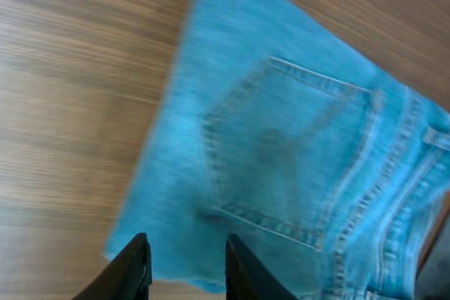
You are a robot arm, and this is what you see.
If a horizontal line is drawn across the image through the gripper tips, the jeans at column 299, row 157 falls above it.
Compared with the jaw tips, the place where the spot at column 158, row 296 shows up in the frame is lower.
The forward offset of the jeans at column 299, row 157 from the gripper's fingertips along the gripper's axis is 174 mm.
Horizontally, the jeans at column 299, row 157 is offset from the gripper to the right.
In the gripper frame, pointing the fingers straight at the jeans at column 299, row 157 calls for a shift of 112 mm right and 56 mm down.
